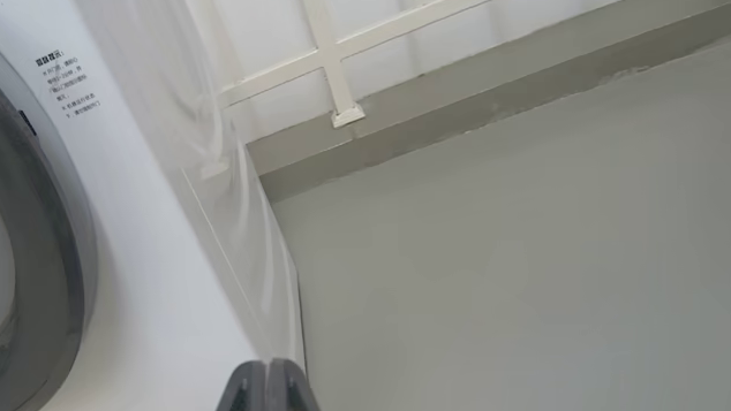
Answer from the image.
Q: Locate the white railing and estimate the distance from the camera (inches).
A: <319, 45>, 41 inches
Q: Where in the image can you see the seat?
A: I can't tell, because I don't see any seat.
